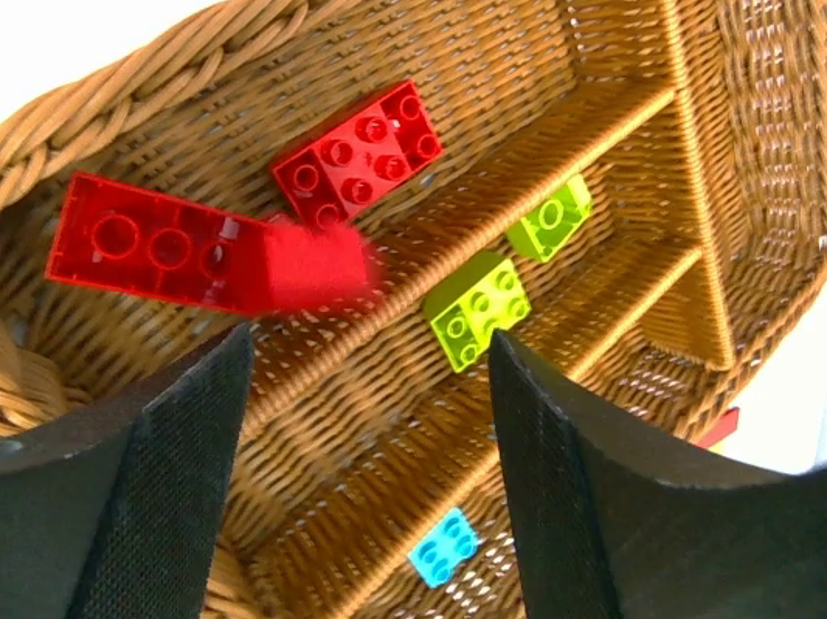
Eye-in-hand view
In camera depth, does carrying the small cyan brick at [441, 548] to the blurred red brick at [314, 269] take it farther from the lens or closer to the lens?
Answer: Closer.
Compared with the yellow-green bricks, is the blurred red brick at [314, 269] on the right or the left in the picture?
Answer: Left.
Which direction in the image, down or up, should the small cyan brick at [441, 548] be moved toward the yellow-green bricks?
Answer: Up.
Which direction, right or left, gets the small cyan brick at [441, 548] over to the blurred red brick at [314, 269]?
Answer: Left.
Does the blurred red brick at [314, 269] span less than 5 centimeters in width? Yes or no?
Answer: Yes.
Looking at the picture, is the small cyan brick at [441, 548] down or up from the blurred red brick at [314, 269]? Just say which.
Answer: Down.
